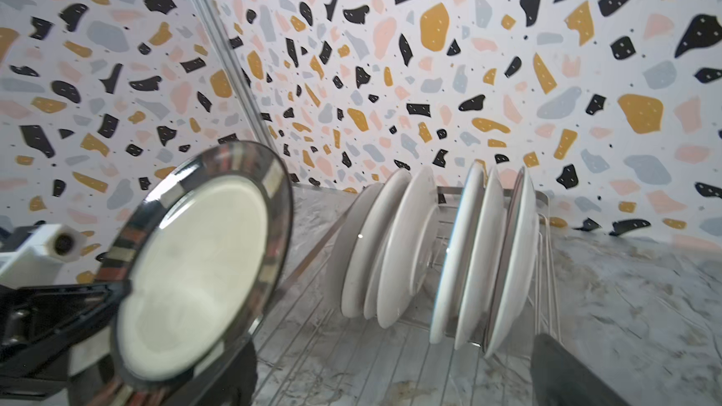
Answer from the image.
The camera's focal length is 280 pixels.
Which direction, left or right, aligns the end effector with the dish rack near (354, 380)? left
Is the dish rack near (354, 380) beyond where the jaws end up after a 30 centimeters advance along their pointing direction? no
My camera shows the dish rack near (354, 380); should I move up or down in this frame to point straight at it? down
